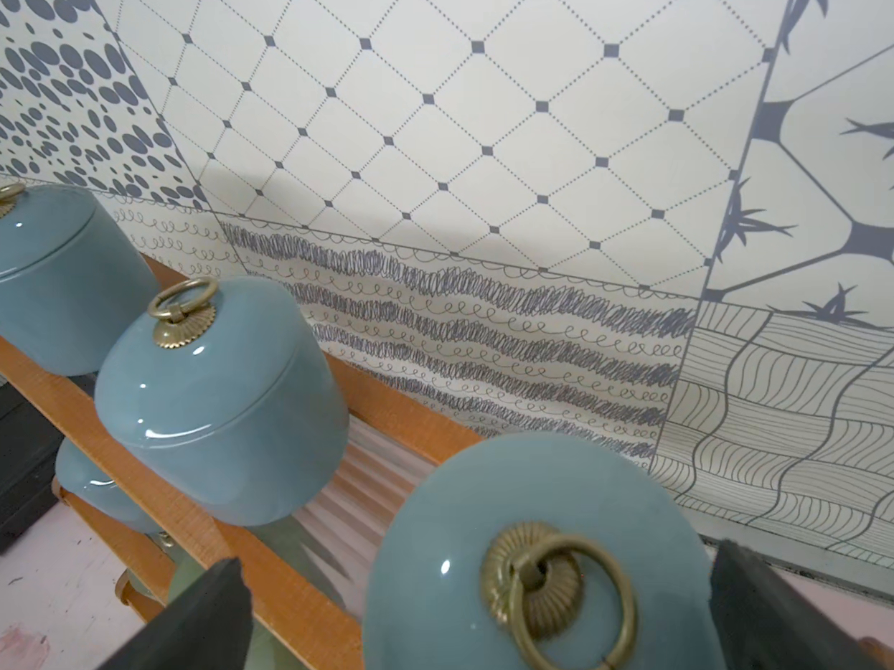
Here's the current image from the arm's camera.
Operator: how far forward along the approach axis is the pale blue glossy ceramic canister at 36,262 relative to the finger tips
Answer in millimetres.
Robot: Around 153 mm forward.
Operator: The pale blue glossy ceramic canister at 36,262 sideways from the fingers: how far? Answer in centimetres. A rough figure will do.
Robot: Close to 22 cm left.
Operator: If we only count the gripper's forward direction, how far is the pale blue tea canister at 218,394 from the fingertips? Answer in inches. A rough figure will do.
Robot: Approximately 3 in.
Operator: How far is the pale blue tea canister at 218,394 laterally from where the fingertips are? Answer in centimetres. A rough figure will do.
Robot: It comes to 9 cm left.
